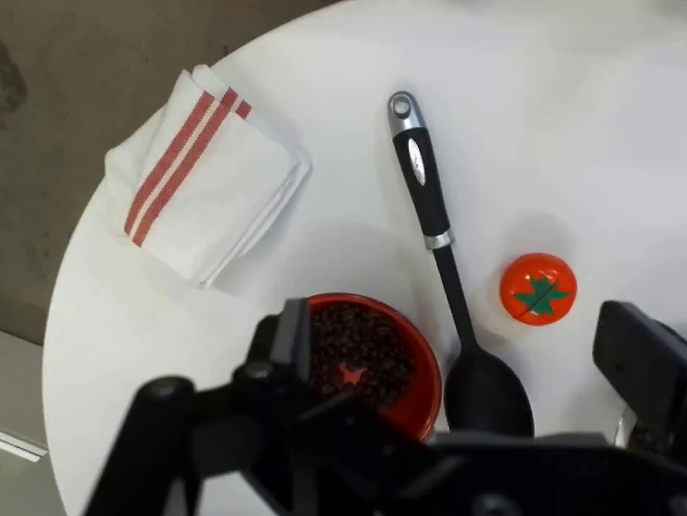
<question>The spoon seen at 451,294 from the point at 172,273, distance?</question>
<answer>roughly 27.4 centimeters</answer>
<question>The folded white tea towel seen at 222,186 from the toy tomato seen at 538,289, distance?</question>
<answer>roughly 27.0 centimeters</answer>
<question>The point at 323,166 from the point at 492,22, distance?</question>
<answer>roughly 17.9 centimeters</answer>
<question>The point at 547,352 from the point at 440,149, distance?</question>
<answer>roughly 20.2 centimeters</answer>
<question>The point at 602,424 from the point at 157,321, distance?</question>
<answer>roughly 43.6 centimeters</answer>
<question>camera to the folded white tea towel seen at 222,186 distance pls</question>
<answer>roughly 44.2 centimeters</answer>
